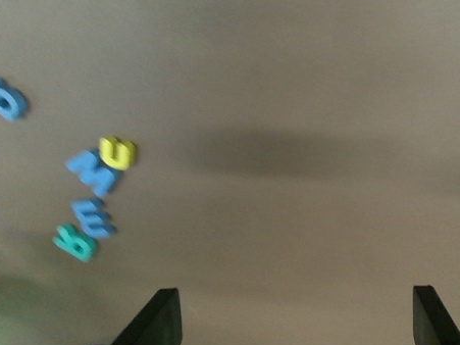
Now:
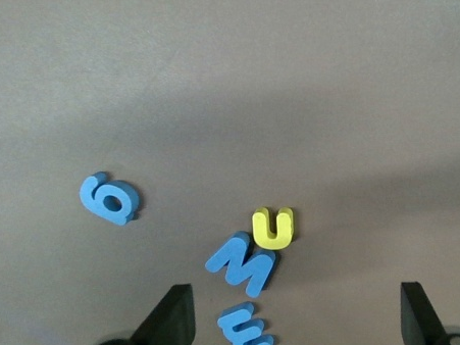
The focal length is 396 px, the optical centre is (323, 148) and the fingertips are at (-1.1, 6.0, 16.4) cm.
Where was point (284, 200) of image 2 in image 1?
[133, 133]
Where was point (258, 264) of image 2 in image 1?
[103, 175]
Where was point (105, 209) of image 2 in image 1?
out of view
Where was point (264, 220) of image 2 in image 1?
[108, 145]
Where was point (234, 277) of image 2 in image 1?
[85, 178]
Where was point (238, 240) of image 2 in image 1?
[88, 153]
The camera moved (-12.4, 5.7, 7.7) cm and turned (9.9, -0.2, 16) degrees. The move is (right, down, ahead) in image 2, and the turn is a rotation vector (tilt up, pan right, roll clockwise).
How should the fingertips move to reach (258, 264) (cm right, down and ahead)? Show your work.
Match in image 1: (103, 175)
Lens distortion: small
Corrected for the turn = (103, 175) rotated by (-9.9, 0.2, -16) degrees = (122, 307)
Disparity in x = 122 - 258 = -136 px
Pixels from centre = 122 - 323 = -201 px
Depth = (focal length * move right - pixels from centre * move ahead) / disparity = (396 * (-12.4) - (-201) * 7.7) / (-136) = (-4910.4 - (-1547.7)) / (-136) = -3362.7 / (-136) = 24.7 cm
Right of the camera = (x - centre x) * depth / focal length = (258 - 323) * 24.7 / 396 = -4.1 cm
Down from the camera = (y - centre y) * depth / focal length = (264 - 148) * 24.7 / 396 = 7.2 cm
Offset = (right, down, depth) - fingertips = (-4.1, 7.2, 24.7) - (-1.1, 6.0, 16.4) = (-3.0, 1.2, 8.3) cm
Between the fingers? no
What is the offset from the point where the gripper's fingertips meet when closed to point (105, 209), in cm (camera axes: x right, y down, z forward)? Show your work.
Match in image 1: out of view, so can't triangulate
Estimated depth: about 23.8 cm
Right of the camera = (x - centre x) * depth / focal length = (105 - 323) * 23.8 / 396 = -13.1 cm
Down from the camera = (y - centre y) * depth / focal length = (209 - 148) * 23.8 / 396 = 3.7 cm
Offset = (right, down, depth) - fingertips = (-13.1, 3.7, 23.8) - (-1.1, 6.0, 16.4) = (-12.0, -2.3, 7.4) cm
Between the fingers? no
